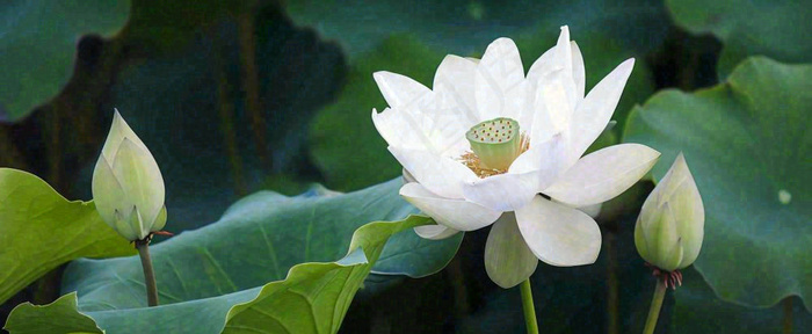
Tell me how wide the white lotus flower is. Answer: Approx. 20.1 cm
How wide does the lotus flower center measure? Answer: Approx. 4.9 cm
